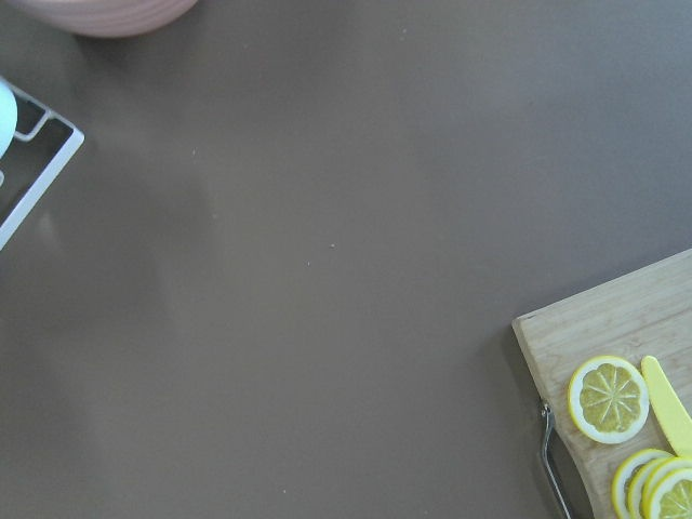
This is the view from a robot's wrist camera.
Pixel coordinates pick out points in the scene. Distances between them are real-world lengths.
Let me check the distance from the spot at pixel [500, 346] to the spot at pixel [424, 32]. 25.6 cm
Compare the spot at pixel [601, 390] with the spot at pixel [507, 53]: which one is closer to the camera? the spot at pixel [601, 390]
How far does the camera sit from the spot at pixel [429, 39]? 40.7 cm
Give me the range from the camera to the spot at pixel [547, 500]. 35.2 cm
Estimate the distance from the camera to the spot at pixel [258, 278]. 36.7 cm
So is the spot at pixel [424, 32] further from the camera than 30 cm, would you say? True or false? true
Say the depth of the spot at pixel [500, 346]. 36.9 cm
